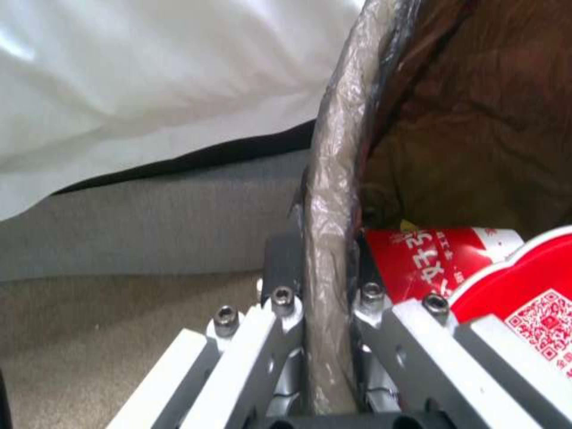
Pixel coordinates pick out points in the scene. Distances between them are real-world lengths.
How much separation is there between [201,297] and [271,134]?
249 millimetres

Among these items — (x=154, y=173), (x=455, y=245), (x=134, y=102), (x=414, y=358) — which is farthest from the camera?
(x=154, y=173)

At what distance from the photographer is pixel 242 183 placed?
38.2 cm

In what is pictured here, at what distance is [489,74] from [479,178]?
0.06 metres

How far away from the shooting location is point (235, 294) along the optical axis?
49.2 cm

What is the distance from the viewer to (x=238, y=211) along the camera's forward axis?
408mm

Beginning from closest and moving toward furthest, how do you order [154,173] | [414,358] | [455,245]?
[414,358] → [455,245] → [154,173]

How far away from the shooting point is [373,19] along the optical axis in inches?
4.20

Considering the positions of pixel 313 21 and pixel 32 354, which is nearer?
pixel 313 21

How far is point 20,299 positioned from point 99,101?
1.251 ft

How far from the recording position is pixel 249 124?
0.999 ft

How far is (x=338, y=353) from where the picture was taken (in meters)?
0.09

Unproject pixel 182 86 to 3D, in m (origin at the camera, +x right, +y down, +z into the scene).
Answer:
(-0.088, -0.084, 0.247)

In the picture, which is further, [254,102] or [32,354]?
[32,354]

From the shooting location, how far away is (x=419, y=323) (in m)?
0.08

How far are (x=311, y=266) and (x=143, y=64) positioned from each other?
20.2 cm

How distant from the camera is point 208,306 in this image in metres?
0.48

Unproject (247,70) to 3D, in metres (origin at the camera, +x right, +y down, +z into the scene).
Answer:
(-0.033, -0.097, 0.256)

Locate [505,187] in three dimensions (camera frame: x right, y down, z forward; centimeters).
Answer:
(16.2, -1.6, 21.2)

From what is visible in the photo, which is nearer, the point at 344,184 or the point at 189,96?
the point at 344,184

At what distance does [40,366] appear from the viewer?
0.41 m

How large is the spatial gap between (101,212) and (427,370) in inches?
16.39
